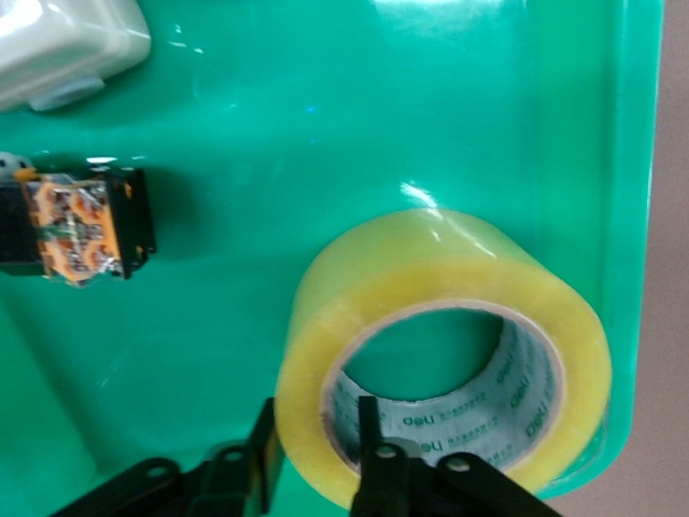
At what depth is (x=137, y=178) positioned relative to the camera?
14.1 centimetres

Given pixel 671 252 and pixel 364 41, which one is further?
pixel 671 252

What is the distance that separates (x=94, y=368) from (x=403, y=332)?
0.13 meters

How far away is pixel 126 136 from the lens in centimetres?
14.2

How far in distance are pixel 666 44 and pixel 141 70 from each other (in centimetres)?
17.7

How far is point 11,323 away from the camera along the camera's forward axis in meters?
0.16

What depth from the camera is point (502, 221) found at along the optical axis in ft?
0.53

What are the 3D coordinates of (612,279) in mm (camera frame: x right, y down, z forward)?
(96, 6, 150)

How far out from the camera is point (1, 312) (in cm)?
16.0

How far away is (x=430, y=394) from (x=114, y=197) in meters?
0.15

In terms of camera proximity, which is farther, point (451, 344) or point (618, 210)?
point (451, 344)

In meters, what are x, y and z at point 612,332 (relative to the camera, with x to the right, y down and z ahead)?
(0.101, 0.026, 0.158)

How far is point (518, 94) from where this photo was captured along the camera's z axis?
14.3cm

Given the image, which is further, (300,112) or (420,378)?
(420,378)

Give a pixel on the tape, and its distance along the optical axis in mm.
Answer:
(444,359), 183 mm

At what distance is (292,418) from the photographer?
0.427ft

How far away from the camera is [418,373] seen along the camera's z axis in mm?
185

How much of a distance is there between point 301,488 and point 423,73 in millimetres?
183
